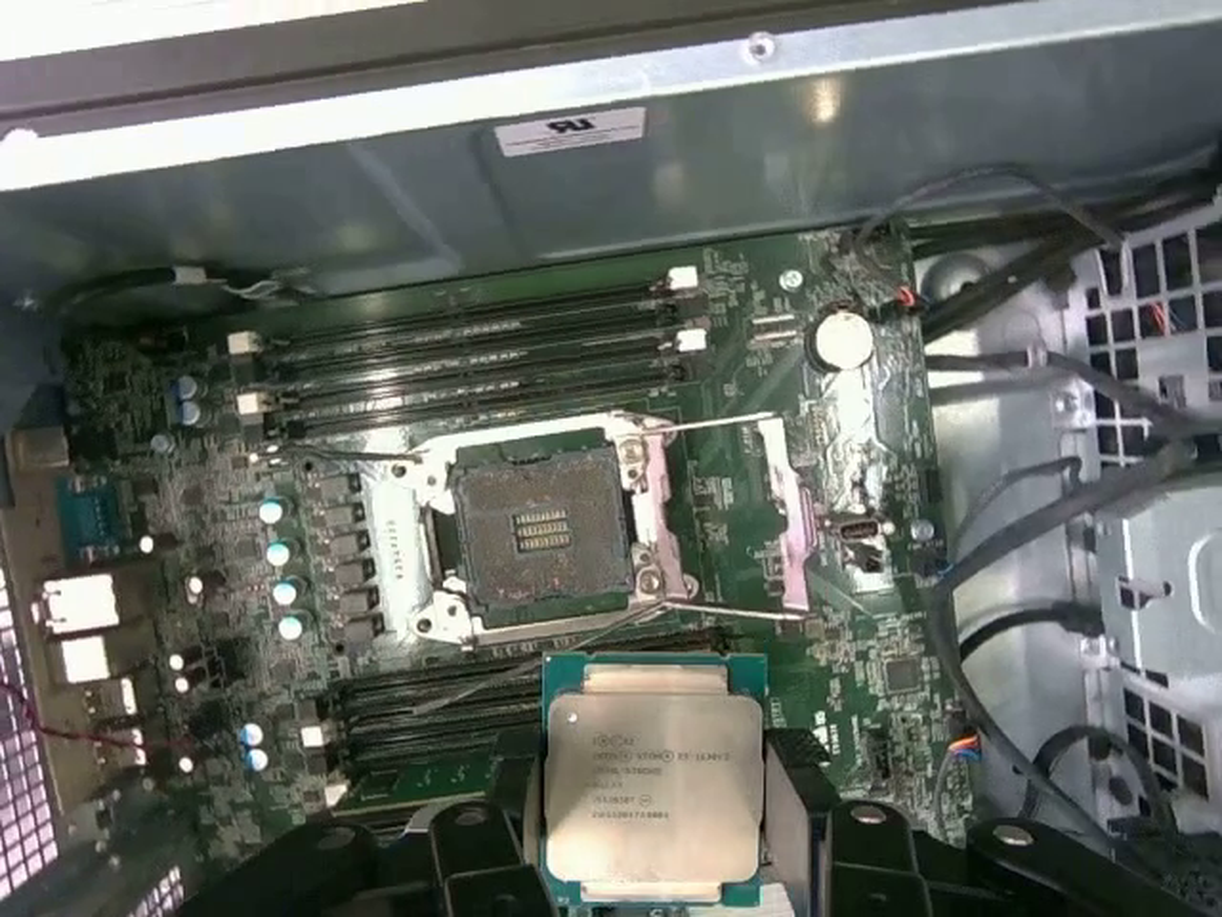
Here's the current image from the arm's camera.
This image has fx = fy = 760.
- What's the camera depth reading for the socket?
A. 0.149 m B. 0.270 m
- B. 0.270 m
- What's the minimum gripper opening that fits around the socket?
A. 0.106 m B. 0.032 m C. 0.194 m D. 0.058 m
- D. 0.058 m
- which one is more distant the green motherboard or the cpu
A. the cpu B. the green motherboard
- B. the green motherboard
